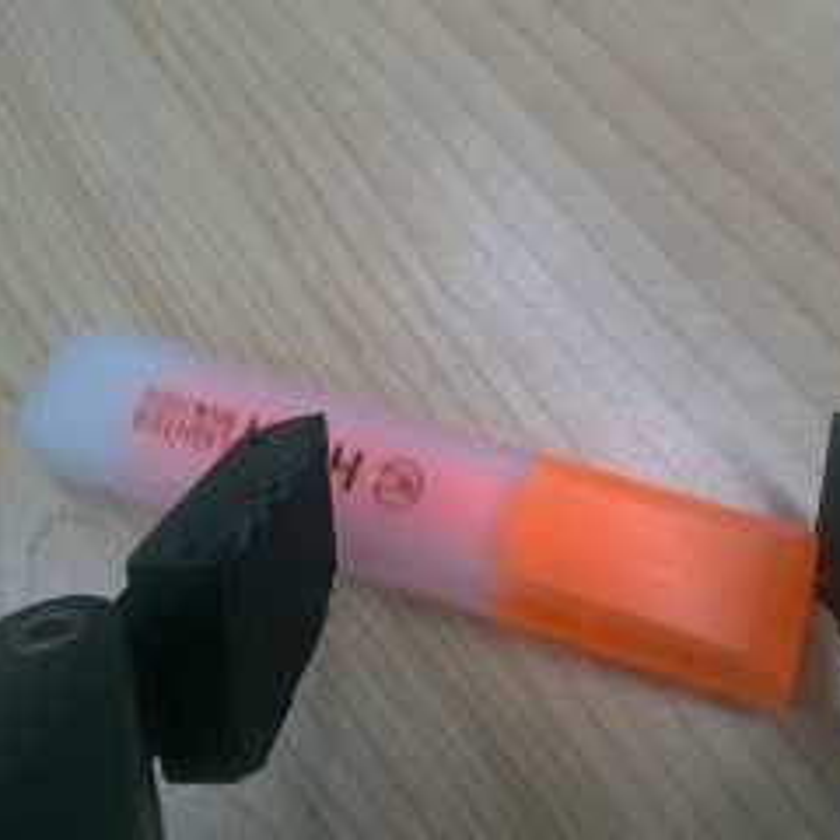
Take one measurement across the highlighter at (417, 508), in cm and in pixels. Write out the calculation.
Actual size ~ 2.4 cm
Endpoints: (395, 585), (441, 427)
Size in pixels = sqrt((441 - 395)**2 + (585 - 427)**2) = 165 px
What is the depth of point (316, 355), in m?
0.132
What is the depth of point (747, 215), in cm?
13.5
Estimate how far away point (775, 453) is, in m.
0.118
